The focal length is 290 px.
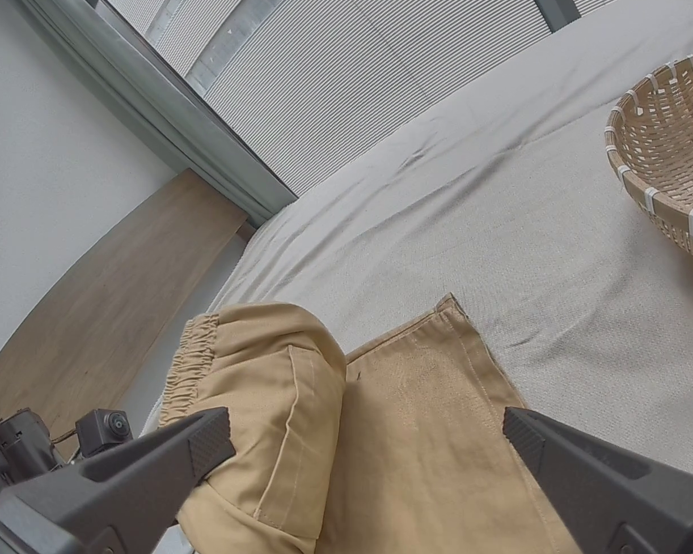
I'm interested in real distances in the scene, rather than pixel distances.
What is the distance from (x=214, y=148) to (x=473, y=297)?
4.212ft

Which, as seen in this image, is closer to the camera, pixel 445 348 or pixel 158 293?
pixel 445 348

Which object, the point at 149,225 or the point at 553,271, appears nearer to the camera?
the point at 553,271

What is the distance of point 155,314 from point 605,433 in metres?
1.174

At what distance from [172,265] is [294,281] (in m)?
0.718

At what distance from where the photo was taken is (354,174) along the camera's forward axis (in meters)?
0.895

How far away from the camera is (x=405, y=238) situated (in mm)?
428

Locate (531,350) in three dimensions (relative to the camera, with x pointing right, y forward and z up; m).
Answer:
(0.141, 0.197, -0.058)

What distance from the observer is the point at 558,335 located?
7.33 inches

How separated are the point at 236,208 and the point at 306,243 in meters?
0.838

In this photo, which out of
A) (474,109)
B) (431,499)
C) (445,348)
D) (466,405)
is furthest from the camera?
(474,109)

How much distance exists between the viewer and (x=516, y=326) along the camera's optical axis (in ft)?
0.719

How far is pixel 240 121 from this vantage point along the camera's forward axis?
1.214 meters

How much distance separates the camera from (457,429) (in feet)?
0.654

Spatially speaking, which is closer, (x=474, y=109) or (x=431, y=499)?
(x=431, y=499)

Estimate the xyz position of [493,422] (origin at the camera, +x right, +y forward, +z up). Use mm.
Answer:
(104, 185, -106)

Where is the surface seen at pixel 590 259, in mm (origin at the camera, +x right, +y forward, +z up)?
(203, 198, 13)

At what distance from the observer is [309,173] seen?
132.0cm

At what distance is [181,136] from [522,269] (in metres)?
1.404

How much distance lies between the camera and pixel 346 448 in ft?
0.833

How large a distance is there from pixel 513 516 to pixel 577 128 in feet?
1.447

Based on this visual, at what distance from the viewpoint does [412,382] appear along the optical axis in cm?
26.0

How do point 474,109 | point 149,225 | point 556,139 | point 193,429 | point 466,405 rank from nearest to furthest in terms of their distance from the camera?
point 193,429, point 466,405, point 556,139, point 474,109, point 149,225
